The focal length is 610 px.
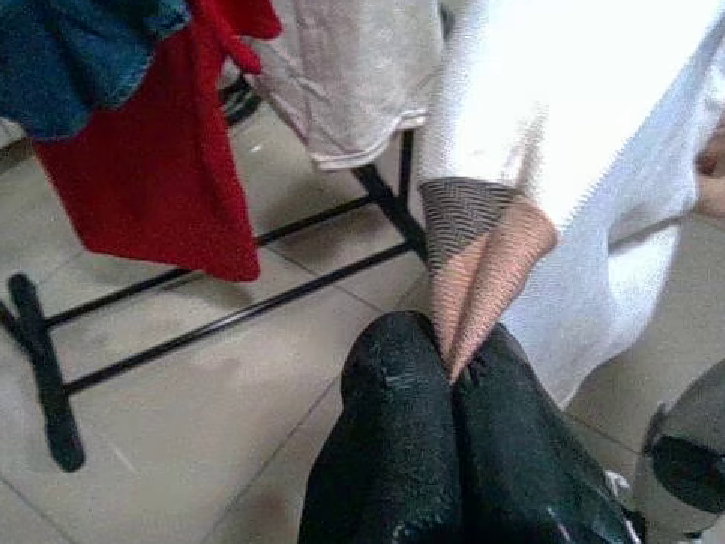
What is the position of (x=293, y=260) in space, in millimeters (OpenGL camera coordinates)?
(-125, 18, -1116)

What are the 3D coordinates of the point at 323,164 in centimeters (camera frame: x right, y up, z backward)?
(-4.6, 12.5, -72.7)

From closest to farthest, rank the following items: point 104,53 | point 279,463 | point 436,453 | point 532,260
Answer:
point 436,453
point 532,260
point 104,53
point 279,463

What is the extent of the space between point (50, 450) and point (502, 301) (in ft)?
3.19

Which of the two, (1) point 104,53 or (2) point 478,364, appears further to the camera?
(1) point 104,53

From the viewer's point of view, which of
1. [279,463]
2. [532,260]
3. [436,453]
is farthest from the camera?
[279,463]

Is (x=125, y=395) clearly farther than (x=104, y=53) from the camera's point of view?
Yes

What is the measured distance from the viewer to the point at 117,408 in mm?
947

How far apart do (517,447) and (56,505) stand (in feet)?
3.19

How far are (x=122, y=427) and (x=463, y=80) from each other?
3.122ft

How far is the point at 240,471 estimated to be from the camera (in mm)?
872

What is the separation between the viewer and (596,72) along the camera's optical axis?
0.10m

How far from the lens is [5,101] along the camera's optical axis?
64.9 cm

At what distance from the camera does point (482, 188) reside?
87 millimetres

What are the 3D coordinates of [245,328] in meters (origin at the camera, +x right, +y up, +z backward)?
(-0.195, -0.096, -1.019)

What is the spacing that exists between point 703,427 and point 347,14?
20.28 inches

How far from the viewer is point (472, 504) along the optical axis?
0.06 metres

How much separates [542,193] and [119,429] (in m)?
0.96

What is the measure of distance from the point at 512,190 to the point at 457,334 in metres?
0.02

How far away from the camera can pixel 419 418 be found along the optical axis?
0.213 feet

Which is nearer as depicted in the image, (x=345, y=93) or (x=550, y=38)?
(x=550, y=38)

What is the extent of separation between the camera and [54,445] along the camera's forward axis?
89.1 cm

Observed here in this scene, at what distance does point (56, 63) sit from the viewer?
0.58 m
